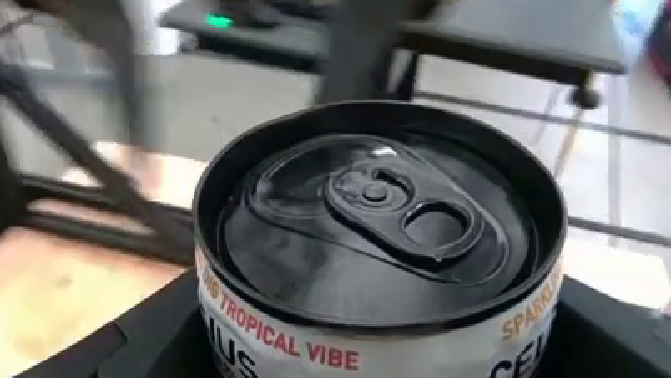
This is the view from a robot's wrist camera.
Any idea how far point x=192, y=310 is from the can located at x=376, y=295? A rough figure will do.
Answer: approx. 0.03 m
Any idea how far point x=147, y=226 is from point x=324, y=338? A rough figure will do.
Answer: approx. 0.55 m
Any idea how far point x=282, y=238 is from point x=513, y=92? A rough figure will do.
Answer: approx. 3.01 m
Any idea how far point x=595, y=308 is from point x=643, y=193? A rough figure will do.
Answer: approx. 2.49 m
